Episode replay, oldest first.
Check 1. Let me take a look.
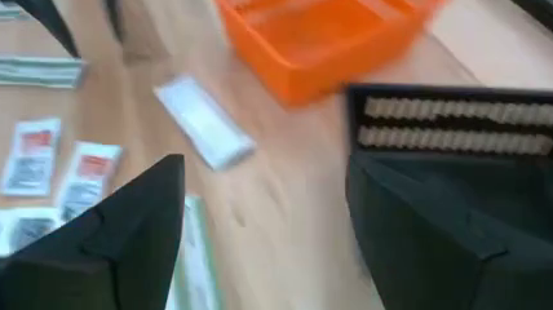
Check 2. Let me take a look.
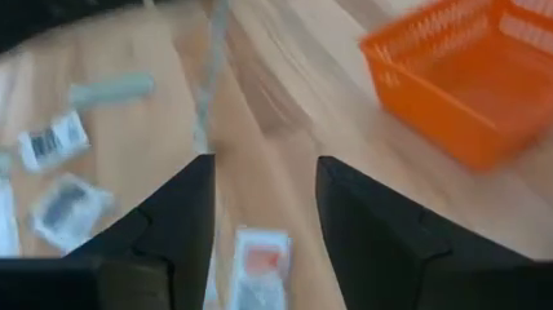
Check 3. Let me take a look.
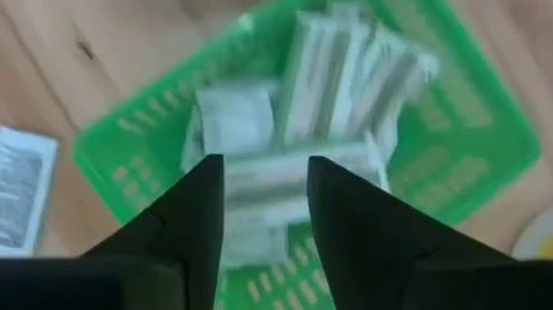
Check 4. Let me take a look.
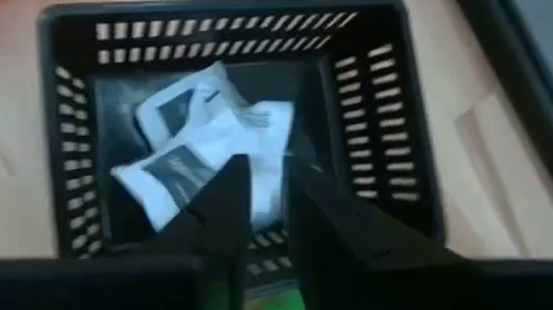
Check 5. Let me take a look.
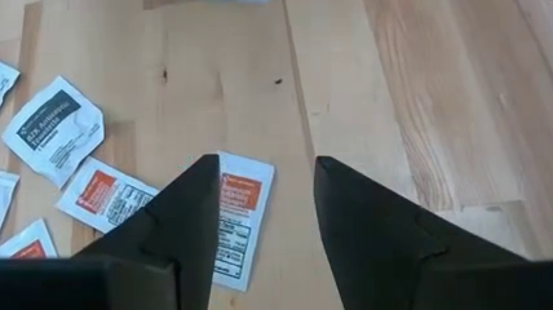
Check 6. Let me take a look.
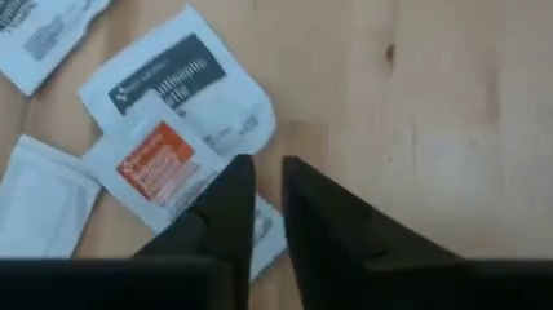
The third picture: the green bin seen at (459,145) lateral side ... right
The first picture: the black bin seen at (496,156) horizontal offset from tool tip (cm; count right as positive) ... 17
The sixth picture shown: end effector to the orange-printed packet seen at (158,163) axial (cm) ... 3
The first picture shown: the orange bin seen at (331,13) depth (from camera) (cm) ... 38
